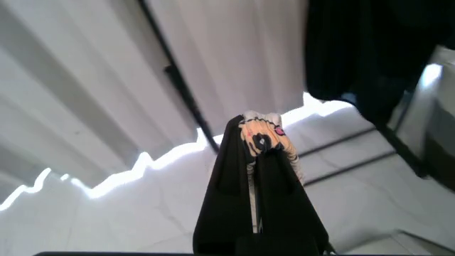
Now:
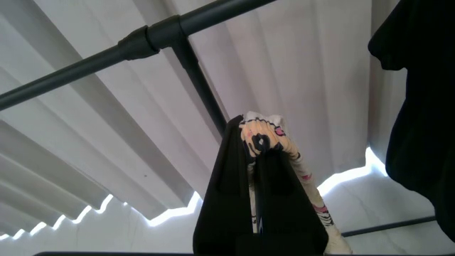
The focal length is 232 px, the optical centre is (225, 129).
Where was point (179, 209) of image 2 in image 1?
[124, 173]
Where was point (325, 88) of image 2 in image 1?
[254, 13]
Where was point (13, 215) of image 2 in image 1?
out of view
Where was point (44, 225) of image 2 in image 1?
out of view
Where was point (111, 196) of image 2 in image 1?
[48, 170]
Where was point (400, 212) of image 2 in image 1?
[333, 138]
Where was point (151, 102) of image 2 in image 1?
[72, 30]
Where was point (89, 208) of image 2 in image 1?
[21, 188]
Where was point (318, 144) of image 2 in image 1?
[256, 81]
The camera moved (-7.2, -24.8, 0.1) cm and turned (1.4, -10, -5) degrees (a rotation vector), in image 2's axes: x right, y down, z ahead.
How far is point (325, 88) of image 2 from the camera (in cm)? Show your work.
Same point in image 1: (254, 13)
Lens distortion: small
Corrected for the turn = (254, 13) rotated by (-1.4, 10, 5) degrees = (306, 20)
Shift in y = 20 - 88 = -68 px
Pixels from centre = 20 - 129 = -109 px
Depth = (focal length · move down - pixels from centre · move ahead) / shift = (232 · (-24.8) - (-109) · 0.1) / (-68) = (-5753.6 - (-10.9)) / (-68) = -5742.7 / (-68) = 84.5 cm
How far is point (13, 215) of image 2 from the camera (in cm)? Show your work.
Same point in image 1: out of view, so can't triangulate
Estimated depth ≈ 155.4 cm
